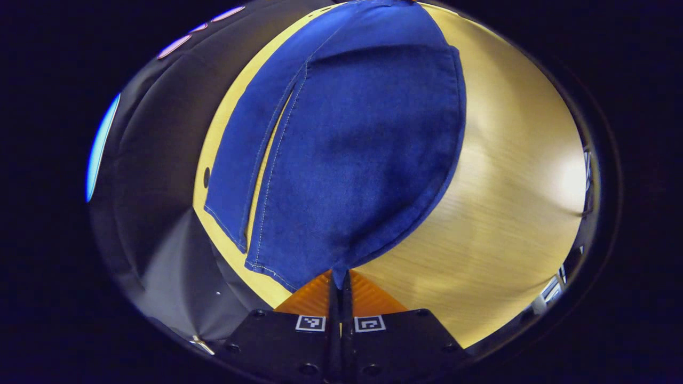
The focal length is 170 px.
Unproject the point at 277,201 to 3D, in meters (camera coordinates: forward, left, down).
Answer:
(0.193, 0.076, 0.009)

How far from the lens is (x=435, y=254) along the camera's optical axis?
11.4cm

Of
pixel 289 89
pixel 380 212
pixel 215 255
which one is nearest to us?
pixel 380 212

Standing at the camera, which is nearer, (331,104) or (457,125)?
(457,125)

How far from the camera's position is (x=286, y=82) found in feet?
0.644

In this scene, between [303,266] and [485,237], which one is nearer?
[485,237]

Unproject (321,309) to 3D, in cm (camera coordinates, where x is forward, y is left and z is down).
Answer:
(7.6, 1.2, 7.5)

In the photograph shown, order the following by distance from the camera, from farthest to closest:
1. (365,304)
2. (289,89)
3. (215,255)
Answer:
1. (215,255)
2. (289,89)
3. (365,304)

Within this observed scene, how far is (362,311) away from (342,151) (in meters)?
0.142

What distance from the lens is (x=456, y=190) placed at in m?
0.107

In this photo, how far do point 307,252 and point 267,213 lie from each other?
3.16 inches

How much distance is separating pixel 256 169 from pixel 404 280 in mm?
237

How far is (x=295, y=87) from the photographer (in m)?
0.184

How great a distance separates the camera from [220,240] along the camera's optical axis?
0.303m

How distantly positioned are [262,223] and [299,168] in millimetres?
103

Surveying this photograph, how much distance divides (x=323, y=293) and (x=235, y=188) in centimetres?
24.0

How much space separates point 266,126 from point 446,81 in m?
0.232

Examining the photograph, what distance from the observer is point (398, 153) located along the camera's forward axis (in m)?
0.126

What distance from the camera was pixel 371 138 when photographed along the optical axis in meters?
0.137

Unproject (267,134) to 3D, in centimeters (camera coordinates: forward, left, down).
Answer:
(21.0, 10.5, -9.6)

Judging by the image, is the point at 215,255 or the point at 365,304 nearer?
the point at 365,304

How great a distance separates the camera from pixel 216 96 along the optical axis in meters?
0.332

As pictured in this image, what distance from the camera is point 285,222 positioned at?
187mm
